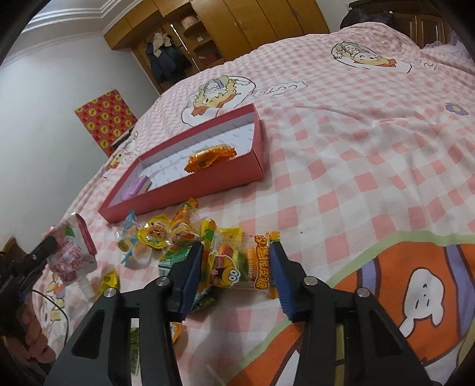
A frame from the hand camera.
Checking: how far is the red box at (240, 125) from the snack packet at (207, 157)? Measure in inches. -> 6.5 inches
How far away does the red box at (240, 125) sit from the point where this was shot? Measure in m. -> 0.299 metres
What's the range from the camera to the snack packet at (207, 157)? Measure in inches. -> 6.5 inches
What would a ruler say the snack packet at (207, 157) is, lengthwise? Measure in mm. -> 47 millimetres
